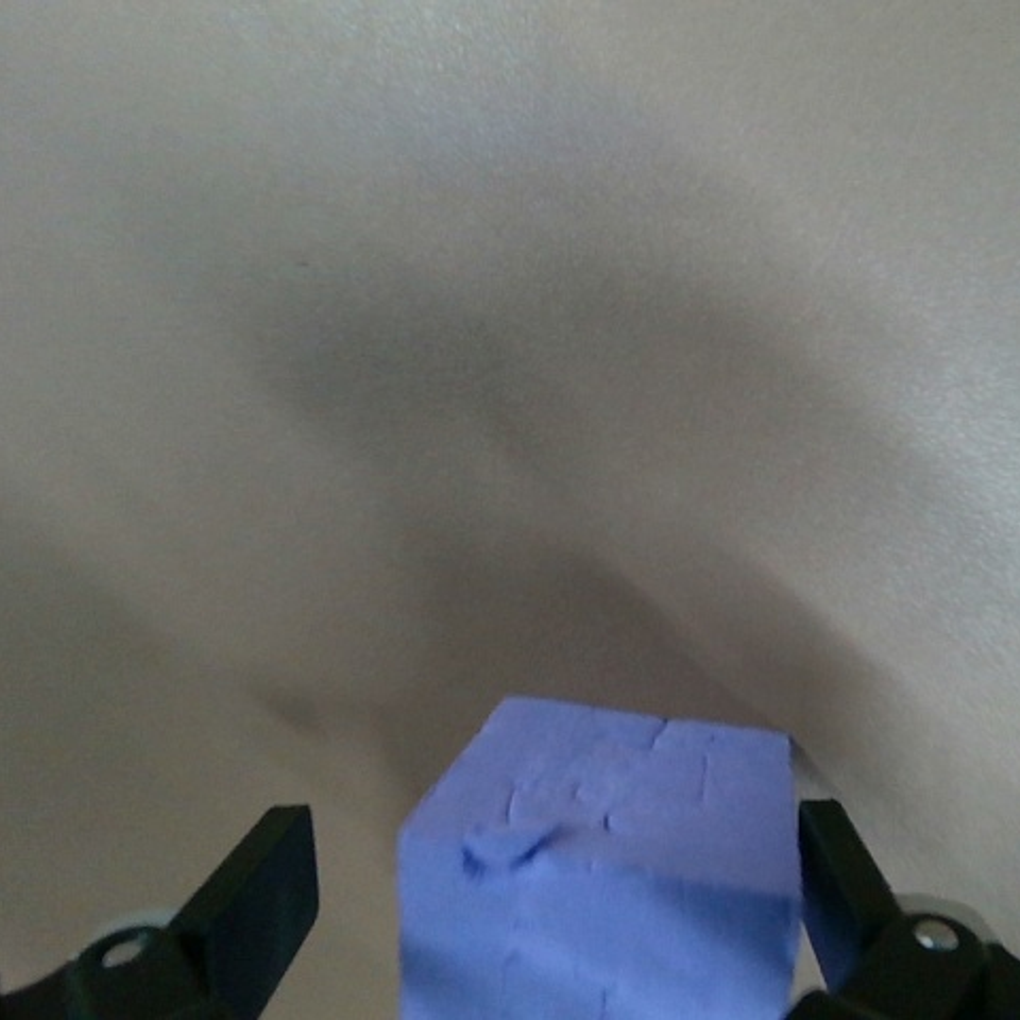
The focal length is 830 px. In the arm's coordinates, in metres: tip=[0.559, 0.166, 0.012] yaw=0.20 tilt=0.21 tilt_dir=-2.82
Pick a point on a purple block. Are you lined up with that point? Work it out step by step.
Purple block: at (608, 874)
Going straight down, the gripper lands at: (558, 812)
Offset right in the image ≈ 0.020 m
Offset up in the image ≈ 0.017 m (measured parallel to the ground, though from here the point appears below the landing spot)
Image right, in the arm's axes = (cos(yaw), sin(yaw)) = (cos(0.20), sin(0.20)) = (0.980, 0.199)
Image up, in the arm's axes = (-sin(yaw), cos(yaw)) = (-0.199, 0.980)
Move = offset right · image right + offset up · image up = 0.020 · (0.980, 0.199) + 0.017 · (-0.199, 0.980) = (0.016, 0.021) m
New position = tip + move = (0.559, 0.166) + (0.016, 0.021) = (0.575, 0.187) m
Length of the move = √(0.016² + 0.021²) = 0.026 m
Lined up (within 0.02 m)? 0.026 ≥ 0.02, so no
